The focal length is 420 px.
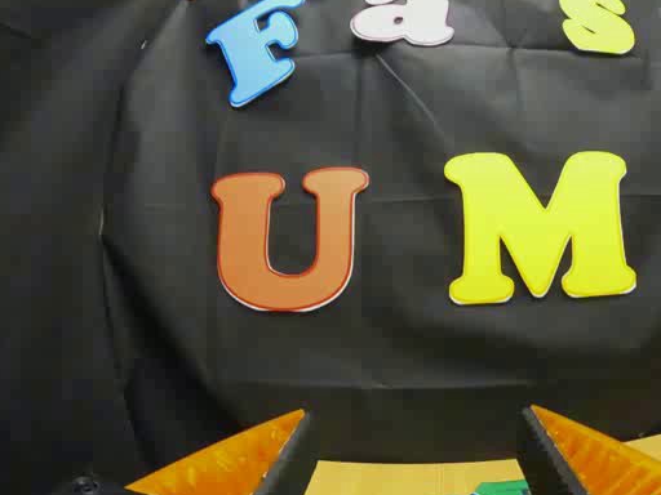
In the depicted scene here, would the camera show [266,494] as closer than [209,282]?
Yes

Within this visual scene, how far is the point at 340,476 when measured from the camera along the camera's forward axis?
0.616 meters

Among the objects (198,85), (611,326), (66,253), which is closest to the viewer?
(611,326)

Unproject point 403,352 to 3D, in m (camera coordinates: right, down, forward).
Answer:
(0.119, 0.203, 0.669)

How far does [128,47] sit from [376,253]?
3.064 feet

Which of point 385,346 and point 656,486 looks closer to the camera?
point 656,486

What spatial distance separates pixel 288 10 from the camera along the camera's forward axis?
2.966 ft

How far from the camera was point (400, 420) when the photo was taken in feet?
2.156

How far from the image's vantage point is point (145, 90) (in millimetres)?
881

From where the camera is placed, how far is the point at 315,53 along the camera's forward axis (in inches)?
33.86

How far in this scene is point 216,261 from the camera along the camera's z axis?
79.4 cm

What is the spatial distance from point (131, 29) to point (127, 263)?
29.46 inches

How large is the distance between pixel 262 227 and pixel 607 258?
630mm

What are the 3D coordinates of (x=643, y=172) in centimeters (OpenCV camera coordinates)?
(56.6, -16.6, 58.7)

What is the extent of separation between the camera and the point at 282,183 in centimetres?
78.9

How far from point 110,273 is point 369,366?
579mm

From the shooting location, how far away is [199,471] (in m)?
0.099

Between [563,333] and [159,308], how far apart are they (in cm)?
75.2

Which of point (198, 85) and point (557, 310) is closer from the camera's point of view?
point (557, 310)

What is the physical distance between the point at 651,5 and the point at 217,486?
3.922ft

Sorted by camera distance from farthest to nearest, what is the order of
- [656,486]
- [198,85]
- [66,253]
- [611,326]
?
[198,85] > [66,253] > [611,326] > [656,486]

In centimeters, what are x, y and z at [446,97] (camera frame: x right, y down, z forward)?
(21.4, -33.8, 73.6)

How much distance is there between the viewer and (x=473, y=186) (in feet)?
2.232
